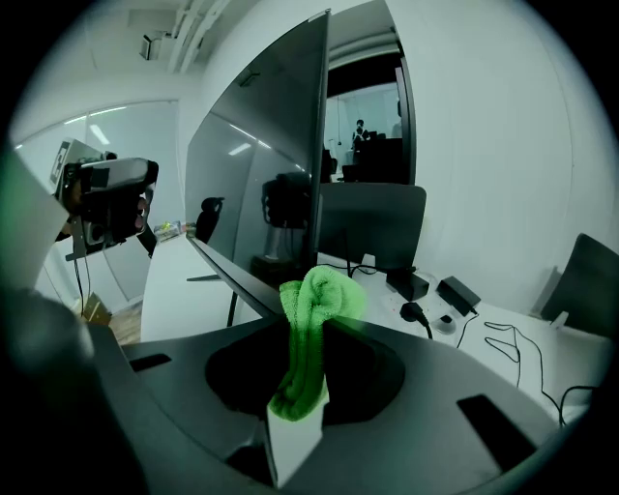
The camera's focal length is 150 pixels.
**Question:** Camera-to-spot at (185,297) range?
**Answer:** 32.7 cm.

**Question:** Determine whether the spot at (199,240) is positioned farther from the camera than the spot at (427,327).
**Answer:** Yes.

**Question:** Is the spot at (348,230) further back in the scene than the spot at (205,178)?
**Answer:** Yes.

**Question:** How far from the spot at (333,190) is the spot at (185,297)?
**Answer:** 52.9 cm.

